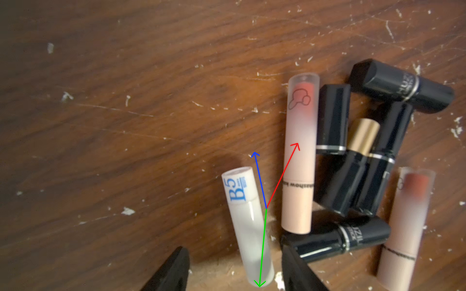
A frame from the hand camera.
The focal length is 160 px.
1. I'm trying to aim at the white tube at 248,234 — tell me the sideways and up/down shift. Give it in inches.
right 0.4, then up 0.3
